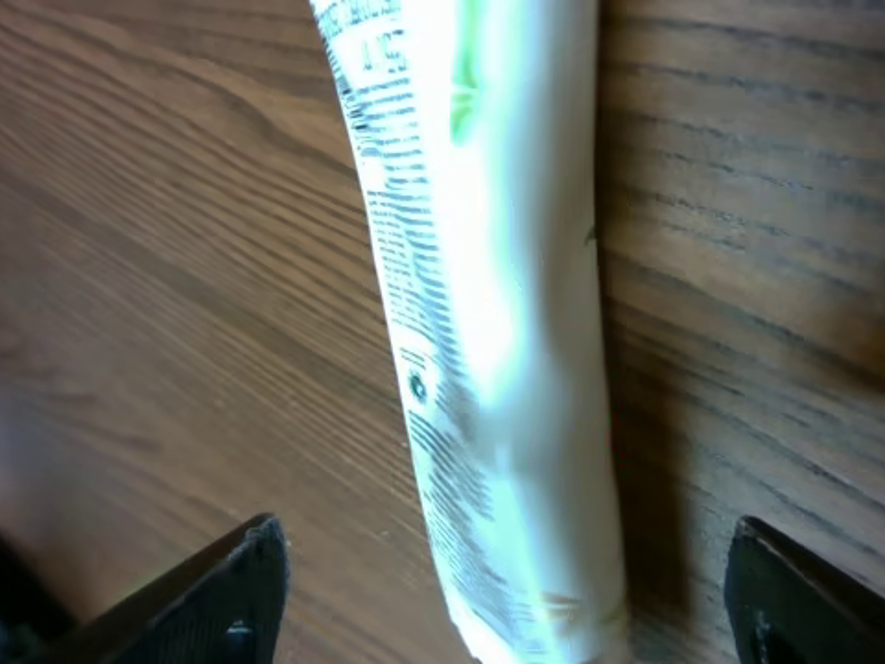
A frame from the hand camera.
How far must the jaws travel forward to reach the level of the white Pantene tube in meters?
Roughly 0.038 m
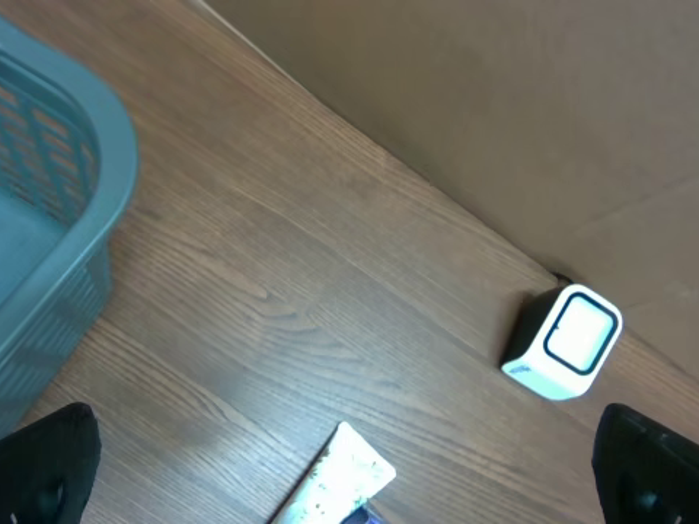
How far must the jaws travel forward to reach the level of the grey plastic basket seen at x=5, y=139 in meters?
Roughly 0.283 m
